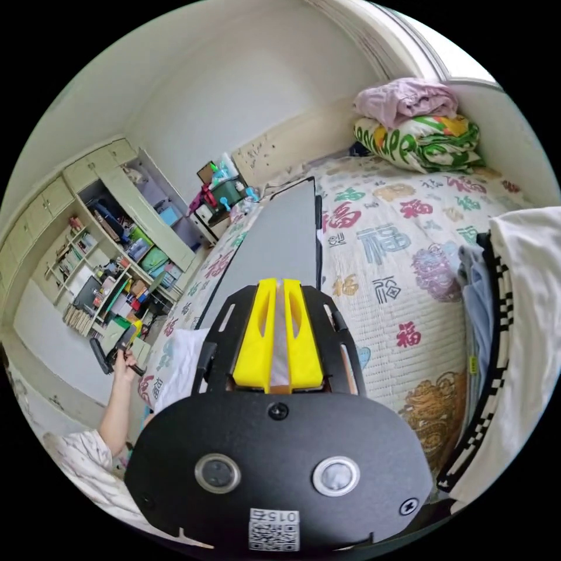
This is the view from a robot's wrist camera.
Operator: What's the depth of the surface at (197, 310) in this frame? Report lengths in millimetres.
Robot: The camera is 1034mm from the surface at (197, 310).
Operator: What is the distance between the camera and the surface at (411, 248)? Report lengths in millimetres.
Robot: 513mm from the camera.
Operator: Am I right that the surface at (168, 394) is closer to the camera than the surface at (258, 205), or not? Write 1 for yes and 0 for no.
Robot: 1
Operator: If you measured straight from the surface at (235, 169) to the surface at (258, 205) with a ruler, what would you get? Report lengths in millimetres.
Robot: 1346mm or so.
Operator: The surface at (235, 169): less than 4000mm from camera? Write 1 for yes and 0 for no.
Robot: 1
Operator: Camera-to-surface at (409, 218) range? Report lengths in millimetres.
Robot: Approximately 607mm.
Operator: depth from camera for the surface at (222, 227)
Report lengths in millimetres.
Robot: The surface at (222, 227) sits about 2808mm away.
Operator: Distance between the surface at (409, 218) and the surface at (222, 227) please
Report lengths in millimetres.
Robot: Somewhere around 2886mm.
